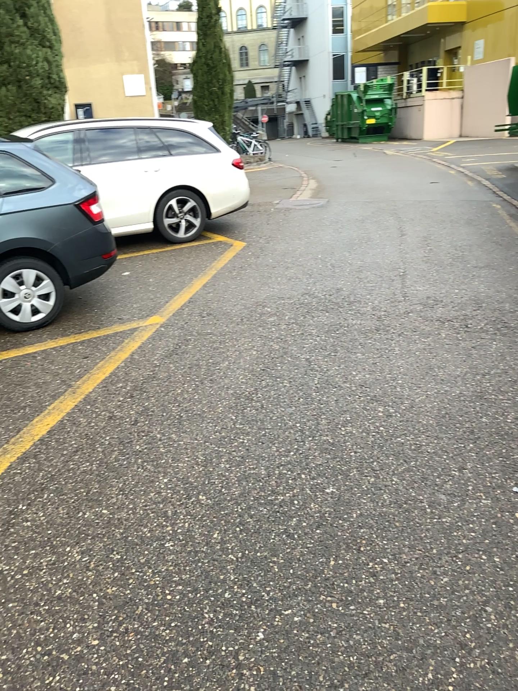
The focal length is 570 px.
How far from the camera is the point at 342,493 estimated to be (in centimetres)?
248

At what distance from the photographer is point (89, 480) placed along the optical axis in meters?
2.65

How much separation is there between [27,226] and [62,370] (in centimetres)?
133

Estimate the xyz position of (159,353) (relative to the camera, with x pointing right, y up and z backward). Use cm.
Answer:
(-69, -11, -402)

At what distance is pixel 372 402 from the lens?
10.6 ft

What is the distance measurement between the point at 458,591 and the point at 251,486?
96 centimetres

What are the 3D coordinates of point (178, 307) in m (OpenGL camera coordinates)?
(-0.69, 0.26, -4.93)

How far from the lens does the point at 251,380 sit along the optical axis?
141 inches

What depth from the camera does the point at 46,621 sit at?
1.93 m

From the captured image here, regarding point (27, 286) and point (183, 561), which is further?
point (27, 286)

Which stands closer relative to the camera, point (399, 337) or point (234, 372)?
point (234, 372)

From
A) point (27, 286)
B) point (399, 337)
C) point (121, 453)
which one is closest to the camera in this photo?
point (121, 453)

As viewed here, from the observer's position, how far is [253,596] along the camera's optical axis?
6.48 ft

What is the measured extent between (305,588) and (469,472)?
1019 mm

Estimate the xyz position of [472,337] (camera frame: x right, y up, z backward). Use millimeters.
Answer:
(1488, 4, -3986)

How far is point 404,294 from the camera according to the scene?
4.82 metres

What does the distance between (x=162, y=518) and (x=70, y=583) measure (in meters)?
0.44

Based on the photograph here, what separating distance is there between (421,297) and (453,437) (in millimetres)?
2091

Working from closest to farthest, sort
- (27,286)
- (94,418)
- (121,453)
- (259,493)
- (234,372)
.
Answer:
(259,493) → (121,453) → (94,418) → (234,372) → (27,286)

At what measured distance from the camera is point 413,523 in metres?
2.28

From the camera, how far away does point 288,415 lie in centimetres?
314

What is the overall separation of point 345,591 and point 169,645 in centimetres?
61

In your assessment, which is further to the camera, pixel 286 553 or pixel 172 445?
pixel 172 445
